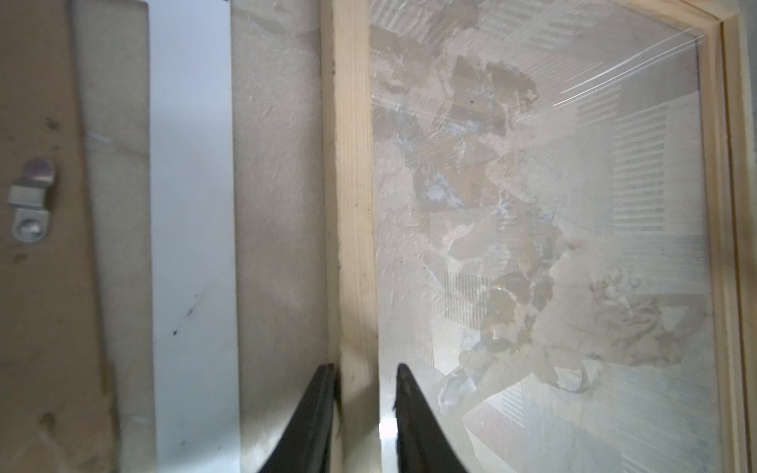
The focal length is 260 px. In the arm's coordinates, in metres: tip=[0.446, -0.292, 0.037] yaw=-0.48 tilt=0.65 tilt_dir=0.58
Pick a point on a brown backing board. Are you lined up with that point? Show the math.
Brown backing board: at (56, 399)
Spot straight below the gripper: (361, 381)
Offset right in the image ~ -0.090 m
Offset up in the image ~ 0.003 m
Image right, in the arm's axes = (cos(yaw), sin(yaw)) = (cos(-0.48), sin(-0.48)) = (0.887, -0.462)
Image up, in the arm's axes = (-sin(yaw), cos(yaw)) = (0.462, 0.887)
Move = offset right * image right + offset up * image up = -0.090 * (0.887, -0.462) + 0.003 * (0.462, 0.887) = (-0.078, 0.044) m
Goal = tip + move = (0.446, -0.292) + (-0.078, 0.044) = (0.368, -0.248) m
Length of the move = sqrt((-0.078)**2 + 0.044**2) = 0.090 m
Lined up (within 0.02 m)? 0.090 >= 0.02, so no
